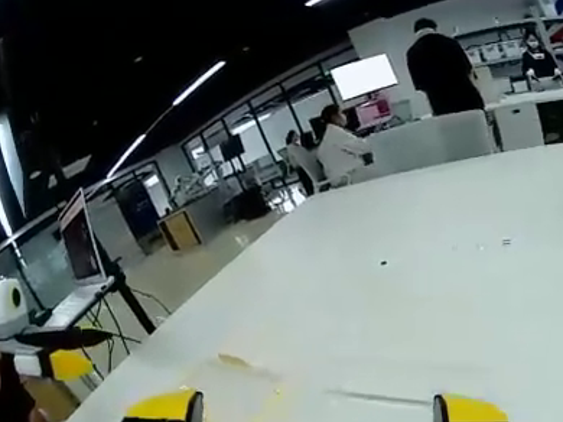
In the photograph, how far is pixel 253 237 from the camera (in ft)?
12.748

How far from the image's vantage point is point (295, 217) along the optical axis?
3.424 feet

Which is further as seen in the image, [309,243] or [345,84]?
[345,84]

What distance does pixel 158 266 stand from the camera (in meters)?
4.777

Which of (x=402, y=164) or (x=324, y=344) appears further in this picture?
(x=402, y=164)

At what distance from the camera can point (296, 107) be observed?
5.542 meters

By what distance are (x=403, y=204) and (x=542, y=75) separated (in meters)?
3.613

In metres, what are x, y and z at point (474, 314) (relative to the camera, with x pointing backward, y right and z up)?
(-0.279, 0.217, -0.112)

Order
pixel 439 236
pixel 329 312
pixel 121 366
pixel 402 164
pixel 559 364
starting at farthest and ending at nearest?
pixel 402 164
pixel 121 366
pixel 439 236
pixel 329 312
pixel 559 364

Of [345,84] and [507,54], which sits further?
[507,54]

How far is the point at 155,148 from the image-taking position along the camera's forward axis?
5491mm

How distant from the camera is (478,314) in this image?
27.6cm

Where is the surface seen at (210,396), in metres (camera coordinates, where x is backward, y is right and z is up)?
(-0.345, -0.103, -0.244)

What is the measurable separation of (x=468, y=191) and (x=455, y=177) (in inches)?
5.76

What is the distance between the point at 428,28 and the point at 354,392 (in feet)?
7.972

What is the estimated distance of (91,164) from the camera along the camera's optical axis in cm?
491.2

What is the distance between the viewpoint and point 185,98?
4835mm

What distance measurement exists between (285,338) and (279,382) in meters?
0.086

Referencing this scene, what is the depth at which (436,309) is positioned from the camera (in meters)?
0.319

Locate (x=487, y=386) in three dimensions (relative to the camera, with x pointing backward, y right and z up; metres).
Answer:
(-0.188, 0.179, -0.150)

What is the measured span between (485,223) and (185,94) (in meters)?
4.777

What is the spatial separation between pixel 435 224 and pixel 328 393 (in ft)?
1.303

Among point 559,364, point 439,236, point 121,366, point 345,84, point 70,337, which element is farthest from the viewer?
point 345,84
